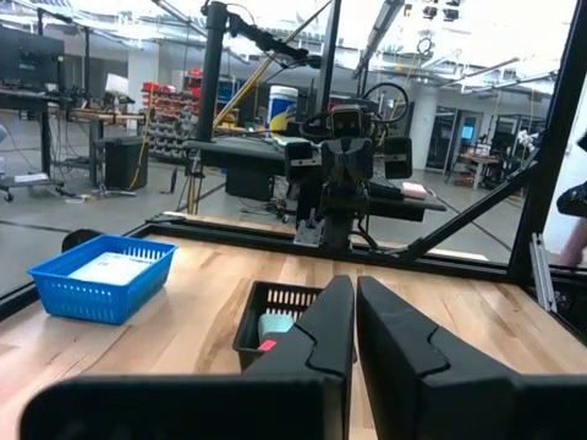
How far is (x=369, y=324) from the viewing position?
0.084 meters

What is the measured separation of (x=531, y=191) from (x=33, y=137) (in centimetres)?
432.7

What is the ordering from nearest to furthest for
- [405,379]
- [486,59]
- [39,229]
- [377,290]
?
[405,379] < [377,290] < [39,229] < [486,59]

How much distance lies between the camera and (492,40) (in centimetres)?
361.8

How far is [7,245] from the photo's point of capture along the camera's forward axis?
2173 millimetres

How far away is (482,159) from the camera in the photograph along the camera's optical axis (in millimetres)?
3705

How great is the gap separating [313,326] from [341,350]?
10 mm

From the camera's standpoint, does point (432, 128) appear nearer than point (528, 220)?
No

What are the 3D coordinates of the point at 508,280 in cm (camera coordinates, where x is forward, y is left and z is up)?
(78.2, -44.1, -12.4)

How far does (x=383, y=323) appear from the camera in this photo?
0.248 feet

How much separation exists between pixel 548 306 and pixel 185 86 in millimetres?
3839

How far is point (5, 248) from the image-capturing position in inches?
84.20

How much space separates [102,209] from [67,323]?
2.507 meters

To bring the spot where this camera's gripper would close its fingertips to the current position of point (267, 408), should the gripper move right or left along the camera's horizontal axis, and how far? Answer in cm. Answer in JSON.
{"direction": "left", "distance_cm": 2.0}

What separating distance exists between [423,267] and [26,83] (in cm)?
369.6

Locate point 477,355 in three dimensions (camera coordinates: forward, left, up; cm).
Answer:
(6.2, -3.0, -2.2)

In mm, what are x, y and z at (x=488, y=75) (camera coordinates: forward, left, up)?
(3702, -1886, 1401)

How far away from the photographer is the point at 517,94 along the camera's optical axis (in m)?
3.709

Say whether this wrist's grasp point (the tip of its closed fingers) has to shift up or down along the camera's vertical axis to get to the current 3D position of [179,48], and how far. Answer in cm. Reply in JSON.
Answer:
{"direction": "up", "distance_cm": 166.5}

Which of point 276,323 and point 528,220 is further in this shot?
point 528,220

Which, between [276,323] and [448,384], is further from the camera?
[276,323]

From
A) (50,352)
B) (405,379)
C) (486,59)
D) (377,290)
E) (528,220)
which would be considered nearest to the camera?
(405,379)

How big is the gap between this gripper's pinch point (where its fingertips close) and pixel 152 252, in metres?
0.629

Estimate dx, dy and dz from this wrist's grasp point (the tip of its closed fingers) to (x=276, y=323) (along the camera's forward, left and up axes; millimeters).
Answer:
(408, 38, -114)

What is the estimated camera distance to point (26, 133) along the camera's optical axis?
383.2 cm

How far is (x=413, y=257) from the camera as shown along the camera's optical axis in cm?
82.6

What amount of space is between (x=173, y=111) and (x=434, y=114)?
2555 mm
